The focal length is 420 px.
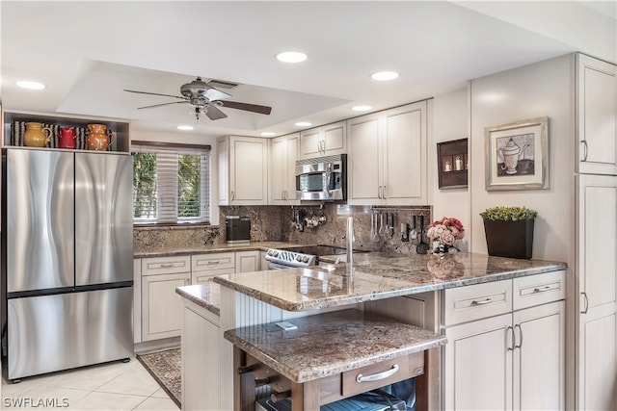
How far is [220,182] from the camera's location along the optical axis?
4.83m

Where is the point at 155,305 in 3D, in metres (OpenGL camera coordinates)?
(-1.43, -0.94, -3.95)

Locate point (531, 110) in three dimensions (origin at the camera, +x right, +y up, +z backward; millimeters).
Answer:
(1273, 545, -2404)

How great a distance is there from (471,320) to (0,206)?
11.2 ft

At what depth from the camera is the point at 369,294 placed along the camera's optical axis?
1655 millimetres

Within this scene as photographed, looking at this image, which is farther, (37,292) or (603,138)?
(37,292)

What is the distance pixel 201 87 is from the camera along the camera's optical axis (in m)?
2.61

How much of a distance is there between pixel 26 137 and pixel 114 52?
194 centimetres

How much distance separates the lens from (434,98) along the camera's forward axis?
10.0ft

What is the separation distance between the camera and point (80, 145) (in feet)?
12.3

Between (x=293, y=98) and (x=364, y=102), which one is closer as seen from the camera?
(x=364, y=102)

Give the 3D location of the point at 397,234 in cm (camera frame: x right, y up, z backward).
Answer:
(79, -26, -373)

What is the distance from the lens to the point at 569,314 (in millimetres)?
2289

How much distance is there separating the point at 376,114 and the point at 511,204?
144cm

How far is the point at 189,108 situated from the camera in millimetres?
4016

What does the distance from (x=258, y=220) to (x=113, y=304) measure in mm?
1961

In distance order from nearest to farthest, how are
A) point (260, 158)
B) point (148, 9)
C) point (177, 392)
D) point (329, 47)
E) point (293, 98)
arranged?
point (148, 9), point (329, 47), point (177, 392), point (293, 98), point (260, 158)

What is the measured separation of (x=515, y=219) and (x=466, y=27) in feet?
3.68

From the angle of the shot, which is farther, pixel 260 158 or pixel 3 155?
pixel 260 158

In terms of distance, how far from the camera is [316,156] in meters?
4.22

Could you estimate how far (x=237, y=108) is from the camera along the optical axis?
2.99 metres

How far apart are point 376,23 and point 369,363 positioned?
1.37m

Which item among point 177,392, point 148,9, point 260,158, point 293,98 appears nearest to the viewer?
point 148,9
